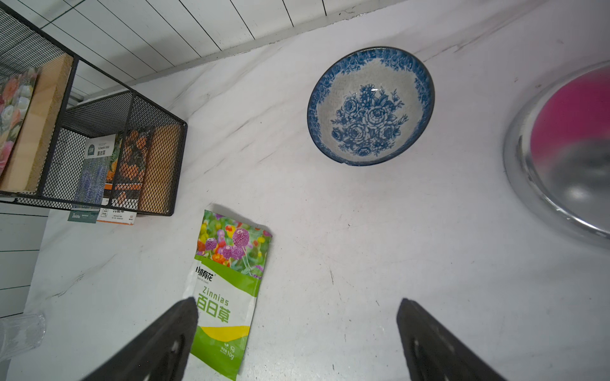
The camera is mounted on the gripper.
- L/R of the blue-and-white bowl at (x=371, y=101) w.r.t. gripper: right
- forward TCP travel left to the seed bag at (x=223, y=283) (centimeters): 15
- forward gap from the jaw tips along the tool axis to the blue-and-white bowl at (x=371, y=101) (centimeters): 21
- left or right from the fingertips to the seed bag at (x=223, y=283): left
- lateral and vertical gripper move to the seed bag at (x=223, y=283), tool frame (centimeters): left: 11, down: 15
